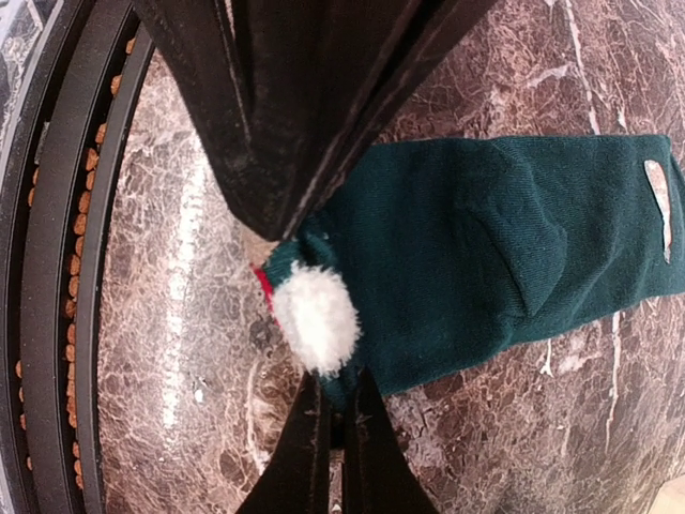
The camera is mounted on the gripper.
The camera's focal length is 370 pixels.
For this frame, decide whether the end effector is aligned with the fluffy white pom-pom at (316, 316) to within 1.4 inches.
Yep
